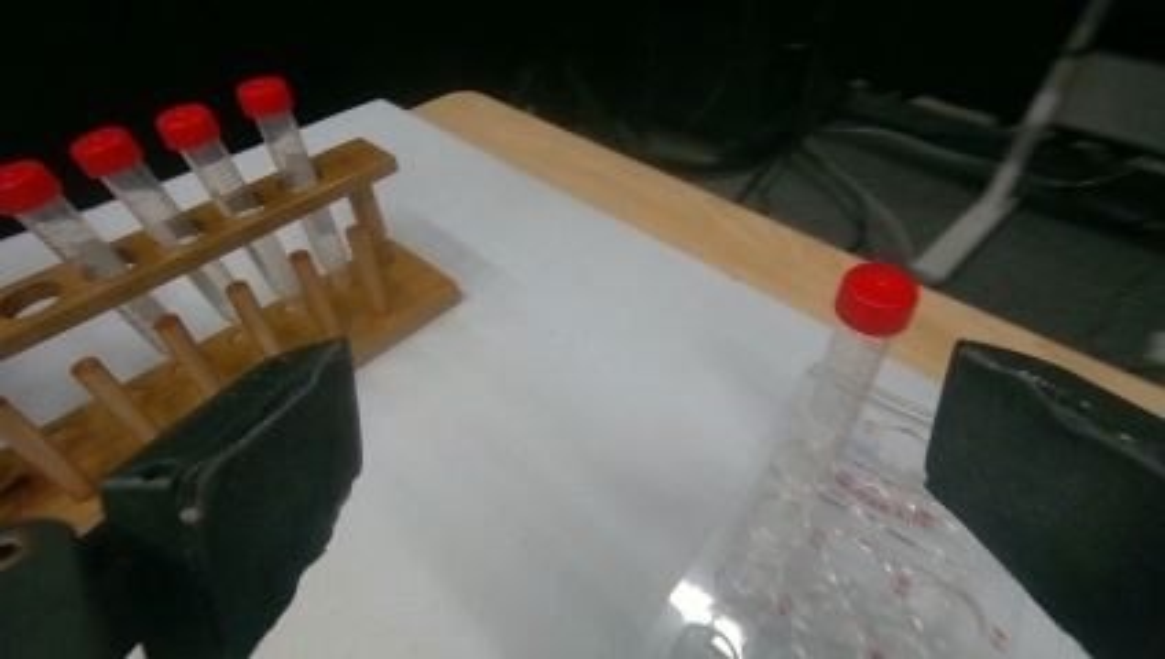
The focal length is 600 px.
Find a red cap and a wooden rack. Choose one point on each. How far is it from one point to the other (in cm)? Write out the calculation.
Red cap: at (875, 300), depth ≈ 16.5 cm
Wooden rack: at (59, 457), depth ≈ 23.7 cm
Offset in the image plane ≈ 29.6 cm
Depth offset = 23.7 - 16.5 = 7.2 cm
Total distance = sqrt(offset in the image plane^2 + depth offset^2) = sqrt(29.6^2 + 7.2^2) = 30.5 cm
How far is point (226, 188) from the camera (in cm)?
27.3
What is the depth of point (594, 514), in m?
0.258
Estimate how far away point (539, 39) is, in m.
1.495
